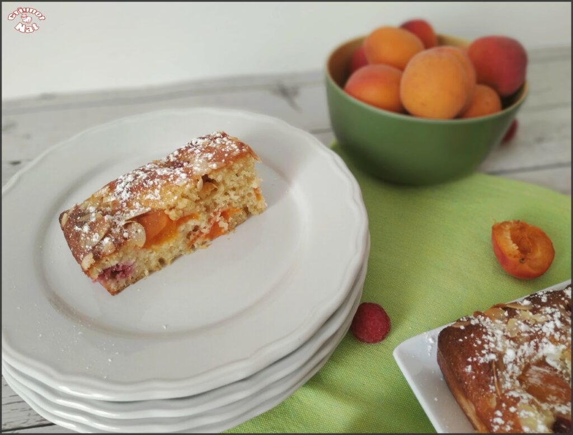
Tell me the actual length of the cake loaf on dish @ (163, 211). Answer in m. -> 0.128 m or so.
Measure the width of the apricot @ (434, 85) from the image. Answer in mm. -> It measures about 45 mm.
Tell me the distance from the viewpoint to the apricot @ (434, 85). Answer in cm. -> It's roughly 45.0 cm from the lens.
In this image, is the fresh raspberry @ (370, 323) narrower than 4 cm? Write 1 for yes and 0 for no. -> 1
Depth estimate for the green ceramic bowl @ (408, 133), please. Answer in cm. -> It's about 47.3 cm away.
